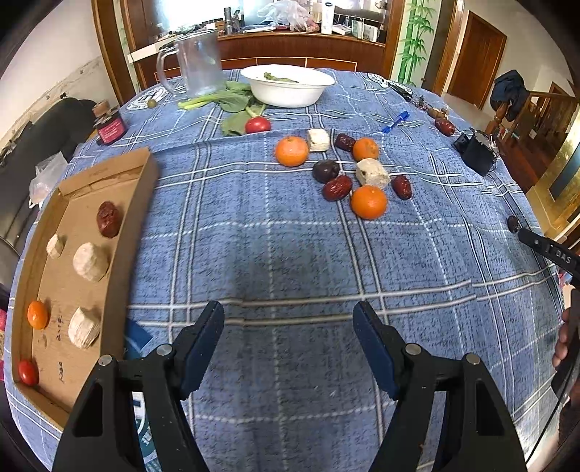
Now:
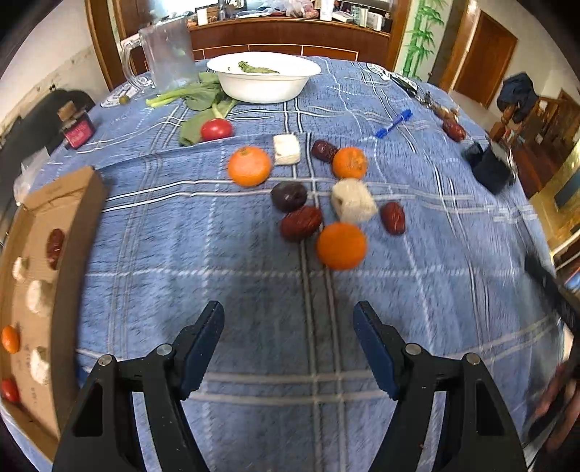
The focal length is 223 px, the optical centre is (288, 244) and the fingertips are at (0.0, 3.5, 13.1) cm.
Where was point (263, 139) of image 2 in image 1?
[298, 133]
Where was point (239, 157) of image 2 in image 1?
[285, 142]
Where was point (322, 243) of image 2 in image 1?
[355, 200]
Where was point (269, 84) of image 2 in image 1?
[293, 91]
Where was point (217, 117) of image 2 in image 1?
[254, 116]
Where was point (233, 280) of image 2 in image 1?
[291, 228]
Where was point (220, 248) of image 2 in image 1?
[278, 206]
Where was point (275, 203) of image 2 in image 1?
[316, 176]
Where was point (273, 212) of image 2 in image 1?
[315, 183]
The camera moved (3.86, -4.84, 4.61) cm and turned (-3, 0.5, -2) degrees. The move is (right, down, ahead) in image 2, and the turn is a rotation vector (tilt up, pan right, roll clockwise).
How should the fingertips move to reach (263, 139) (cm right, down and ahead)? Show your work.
Match in image 1: (298, 133)
Lens distortion: too large to triangulate
Depth by eye ≈ 19.8 cm
Right of the camera ≈ -2.4 cm
Down from the camera ≈ -10.1 cm
From the fingertips = (right, down, depth) - fingertips = (-2.4, -10.1, 19.8) - (0.0, 3.5, 13.1) = (-2.4, -13.6, 6.7) cm
If I closed now, would that point be between the fingertips? no
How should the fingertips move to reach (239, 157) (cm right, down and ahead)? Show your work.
Match in image 1: (285, 142)
Lens distortion: too large to triangulate
Depth by eye ≈ 16.6 cm
Right of the camera ≈ -4.0 cm
Down from the camera ≈ -6.9 cm
From the fingertips = (right, down, depth) - fingertips = (-4.0, -6.9, 16.6) - (0.0, 3.5, 13.1) = (-4.0, -10.4, 3.5) cm
If I closed now, would that point be between the fingertips? no
